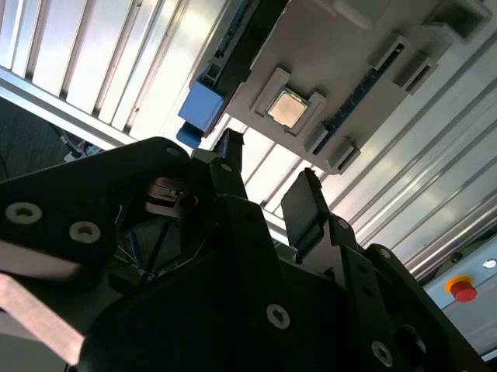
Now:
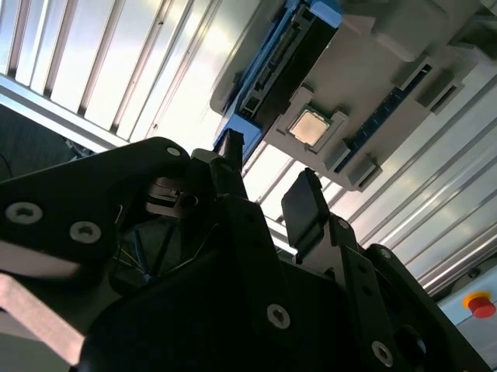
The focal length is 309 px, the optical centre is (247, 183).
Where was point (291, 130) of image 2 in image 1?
[269, 112]
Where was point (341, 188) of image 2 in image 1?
[322, 172]
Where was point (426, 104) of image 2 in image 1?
[402, 84]
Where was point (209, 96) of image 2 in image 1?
[189, 79]
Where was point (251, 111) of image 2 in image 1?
[213, 79]
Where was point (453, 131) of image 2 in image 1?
[431, 113]
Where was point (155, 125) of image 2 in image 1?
[137, 109]
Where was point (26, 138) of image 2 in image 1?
[21, 134]
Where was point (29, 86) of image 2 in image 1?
[10, 69]
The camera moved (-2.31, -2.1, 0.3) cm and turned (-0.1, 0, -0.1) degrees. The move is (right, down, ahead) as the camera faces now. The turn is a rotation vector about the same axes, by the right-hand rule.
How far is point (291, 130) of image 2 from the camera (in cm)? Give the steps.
In image 1: (269, 112)
Lens distortion: small
Without the rotation = (269, 112) rotated by (0.1, 0, 0.1) degrees = (269, 111)
Parallax in x = 269 - 291 = -22 px
Pixels from centre = 269 - 247 = 22 px
Depth = (focal length * move right - pixels from centre * move ahead) / parallax = (309 * (-2.31) - 22 * 0.3) / (-22) = (-713.79 - 6.6) / (-22) = -720.39 / (-22) = 32.7 cm
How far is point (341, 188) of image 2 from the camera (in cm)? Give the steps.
In image 1: (322, 172)
Lens distortion: small
Without the rotation = (322, 172) rotated by (0.1, 0, 0.1) degrees = (322, 172)
Parallax in x = 322 - 341 = -19 px
Pixels from centre = 322 - 247 = 75 px
Depth = (focal length * move right - pixels from centre * move ahead) / parallax = (309 * (-2.31) - 75 * 0.3) / (-19) = (-713.79 - 22.5) / (-19) = -736.29 / (-19) = 38.8 cm
